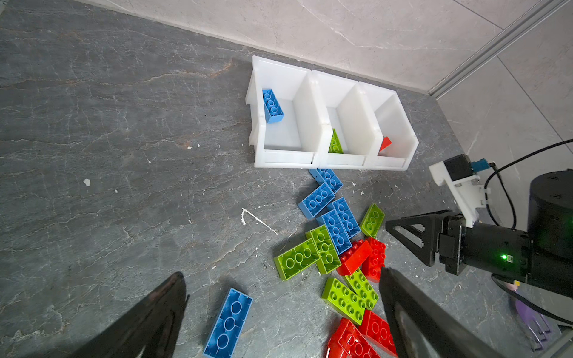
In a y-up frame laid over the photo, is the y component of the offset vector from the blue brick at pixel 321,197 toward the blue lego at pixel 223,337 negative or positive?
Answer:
negative
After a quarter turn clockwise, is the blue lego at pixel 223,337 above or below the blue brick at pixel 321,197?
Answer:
above
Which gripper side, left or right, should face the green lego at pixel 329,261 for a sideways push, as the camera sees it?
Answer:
right
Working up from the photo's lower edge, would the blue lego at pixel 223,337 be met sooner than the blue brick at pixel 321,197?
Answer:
yes
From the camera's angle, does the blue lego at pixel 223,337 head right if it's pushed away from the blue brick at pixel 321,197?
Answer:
no
